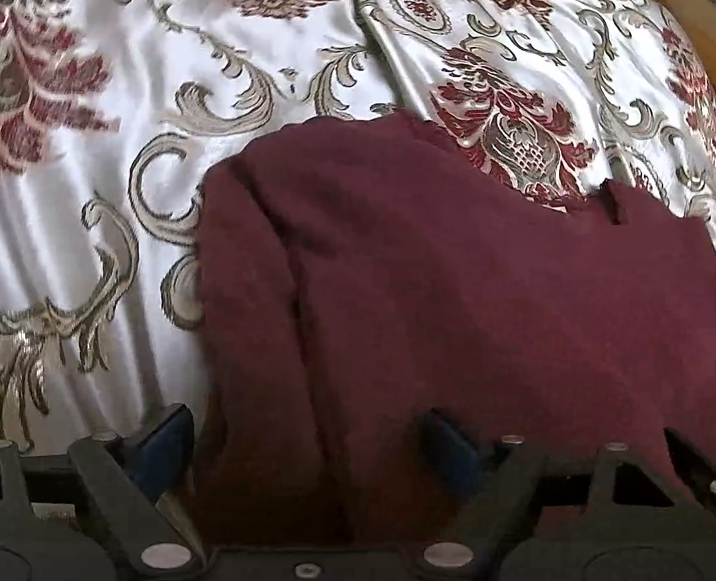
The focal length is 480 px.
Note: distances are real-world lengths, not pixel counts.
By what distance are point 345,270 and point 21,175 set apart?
0.479ft

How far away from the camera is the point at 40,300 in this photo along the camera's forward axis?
146 millimetres

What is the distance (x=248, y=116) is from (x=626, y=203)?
284 millimetres

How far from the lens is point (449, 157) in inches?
10.07

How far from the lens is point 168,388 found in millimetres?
157

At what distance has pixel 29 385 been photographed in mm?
130

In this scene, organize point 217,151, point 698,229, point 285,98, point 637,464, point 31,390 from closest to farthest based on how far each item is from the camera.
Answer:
point 637,464 → point 31,390 → point 217,151 → point 285,98 → point 698,229

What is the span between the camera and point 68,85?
8.10 inches

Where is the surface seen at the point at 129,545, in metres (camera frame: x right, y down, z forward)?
(-0.032, 0.037, 0.057)

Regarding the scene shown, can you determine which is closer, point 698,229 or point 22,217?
point 22,217

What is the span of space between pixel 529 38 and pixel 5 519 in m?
0.54

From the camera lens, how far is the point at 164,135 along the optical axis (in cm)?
22.8

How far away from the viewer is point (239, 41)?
0.30 meters

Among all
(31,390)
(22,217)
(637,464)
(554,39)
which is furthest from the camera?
(554,39)

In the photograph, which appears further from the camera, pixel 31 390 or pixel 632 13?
pixel 632 13

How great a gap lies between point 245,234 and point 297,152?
0.05 metres

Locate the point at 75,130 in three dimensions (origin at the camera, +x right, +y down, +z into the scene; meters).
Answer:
(-0.136, -0.081, 0.198)

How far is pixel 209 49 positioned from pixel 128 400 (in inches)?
9.44

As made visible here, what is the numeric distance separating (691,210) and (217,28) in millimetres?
445

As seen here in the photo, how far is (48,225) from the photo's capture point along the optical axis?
16.4 centimetres

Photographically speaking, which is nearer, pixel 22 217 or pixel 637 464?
pixel 637 464

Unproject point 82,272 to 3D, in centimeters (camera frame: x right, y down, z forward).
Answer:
(-10.5, -0.7, 16.3)

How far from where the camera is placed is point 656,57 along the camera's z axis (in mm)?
433
